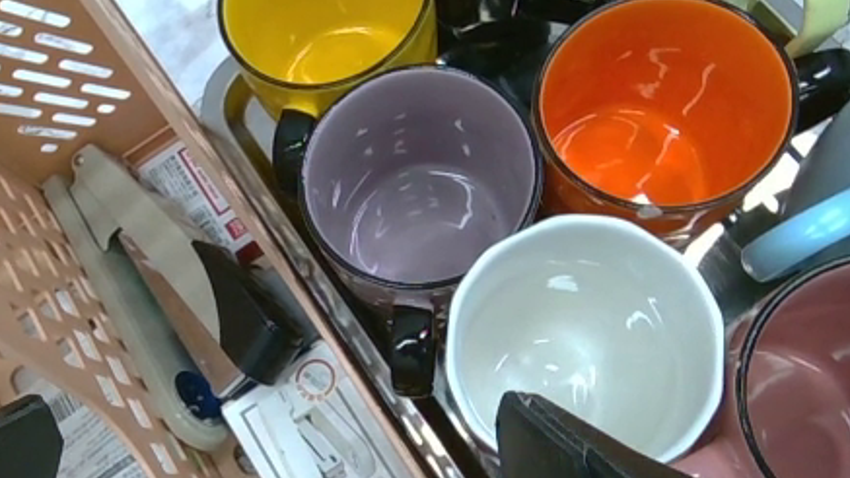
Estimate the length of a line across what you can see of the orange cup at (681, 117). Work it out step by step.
Actual size ≈ 8.6 cm
Edges: (537, 81), (784, 144)
Size in the image = √((784 - 537)² + (144 - 81)²) = 255 px
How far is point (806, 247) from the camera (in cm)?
24.4
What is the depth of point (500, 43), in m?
0.37
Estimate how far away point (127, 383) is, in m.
0.31
